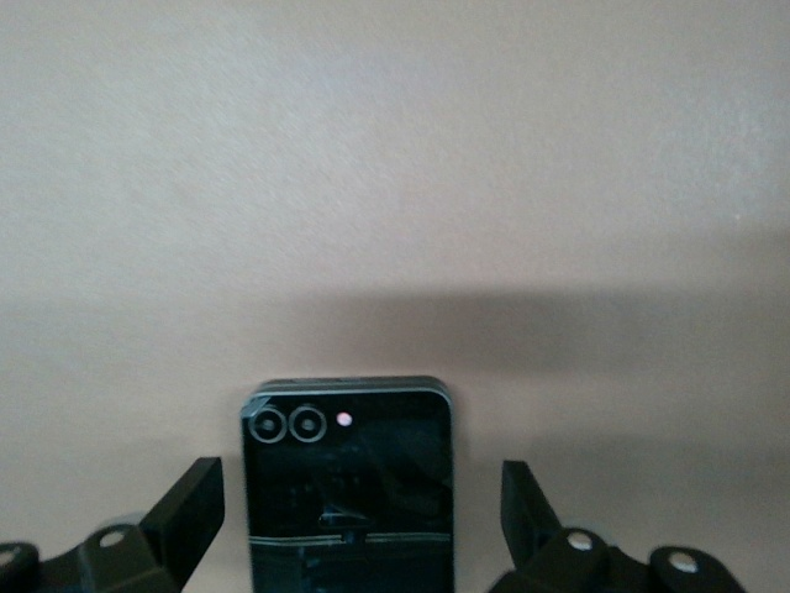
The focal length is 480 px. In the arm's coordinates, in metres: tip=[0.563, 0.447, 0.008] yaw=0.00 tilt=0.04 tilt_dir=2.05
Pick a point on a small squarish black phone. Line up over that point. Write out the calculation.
Small squarish black phone: at (348, 488)
Where the gripper would land: (366, 472)
Offset right in the image ≈ -0.006 m
Offset up in the image ≈ -0.005 m
Image right, in the arm's axes = (cos(yaw), sin(yaw)) = (cos(0.00), sin(0.00)) = (1.000, 0.000)
Image up, in the arm's axes = (-sin(yaw), cos(yaw)) = (0.000, 1.000)
Move = offset right × image right + offset up × image up = -0.006 × (1.000, 0.000) + (-0.005) × (0.000, 1.000) = (-0.006, -0.005) m
New position = tip + move = (0.563, 0.447) + (-0.006, -0.005) = (0.557, 0.442) m
Length of the move = √((-0.006)² + (-0.005)²) = 0.008 m
Already lined up (within 0.02 m)? 0.008 < 0.02, so yes
